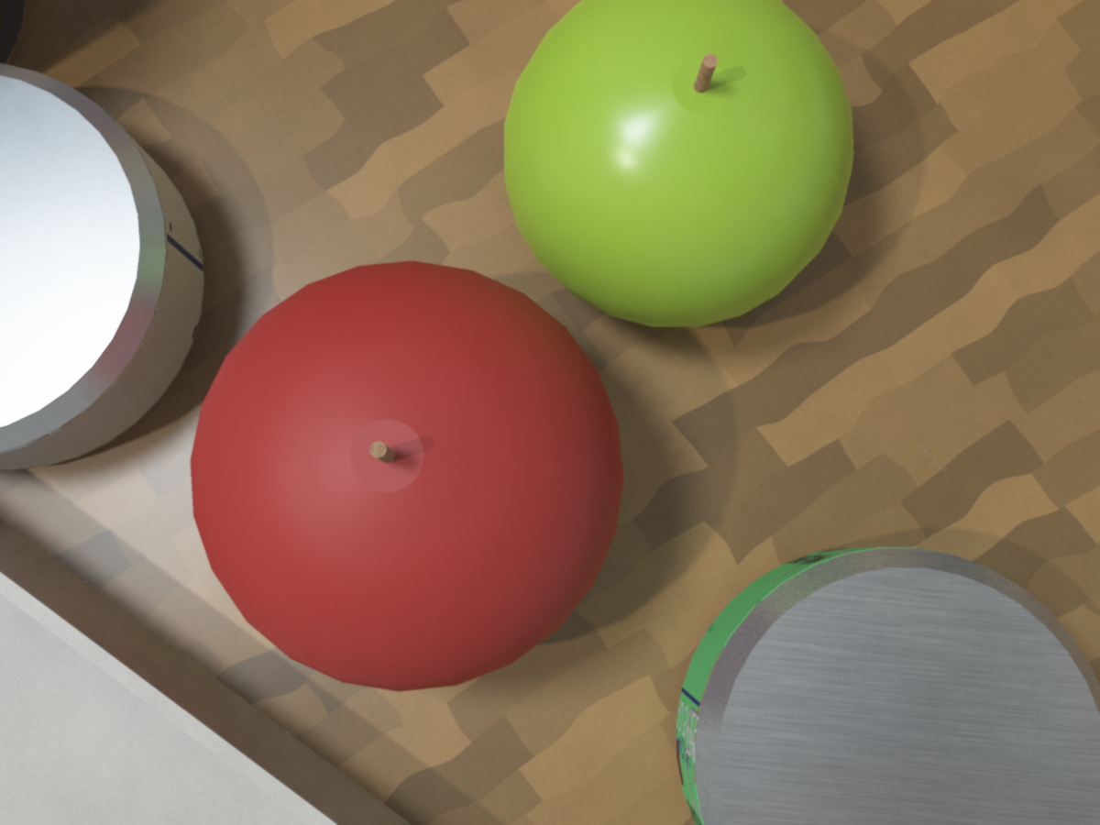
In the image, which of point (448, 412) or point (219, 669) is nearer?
point (448, 412)

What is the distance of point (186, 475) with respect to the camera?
24.7 cm

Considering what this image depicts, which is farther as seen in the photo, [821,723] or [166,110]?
[166,110]

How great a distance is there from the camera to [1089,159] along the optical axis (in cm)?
26.2

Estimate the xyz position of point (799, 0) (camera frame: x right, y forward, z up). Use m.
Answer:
(0.062, 0.265, 0.103)

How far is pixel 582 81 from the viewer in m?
0.196

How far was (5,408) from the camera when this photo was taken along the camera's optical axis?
0.213 meters

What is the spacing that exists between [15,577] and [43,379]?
0.040 metres

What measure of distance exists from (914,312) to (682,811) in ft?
0.423

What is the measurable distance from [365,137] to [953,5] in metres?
0.150

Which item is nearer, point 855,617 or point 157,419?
point 855,617

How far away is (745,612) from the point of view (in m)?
0.218

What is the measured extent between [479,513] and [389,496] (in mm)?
15

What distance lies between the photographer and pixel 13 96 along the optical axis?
0.221 m

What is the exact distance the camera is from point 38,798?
23.4 cm

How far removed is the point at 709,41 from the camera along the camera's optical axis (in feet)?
0.634

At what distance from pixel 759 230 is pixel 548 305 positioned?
0.226ft

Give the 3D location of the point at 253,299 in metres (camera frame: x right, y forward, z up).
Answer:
(-0.070, 0.252, 0.027)

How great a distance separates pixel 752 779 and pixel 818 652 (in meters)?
0.028

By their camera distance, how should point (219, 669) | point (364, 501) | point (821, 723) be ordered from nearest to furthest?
point (364, 501) → point (821, 723) → point (219, 669)

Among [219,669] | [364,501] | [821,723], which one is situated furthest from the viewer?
[219,669]

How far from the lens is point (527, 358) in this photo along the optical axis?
0.184 meters

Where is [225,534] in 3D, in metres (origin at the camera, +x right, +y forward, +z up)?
(-0.056, 0.182, -0.021)
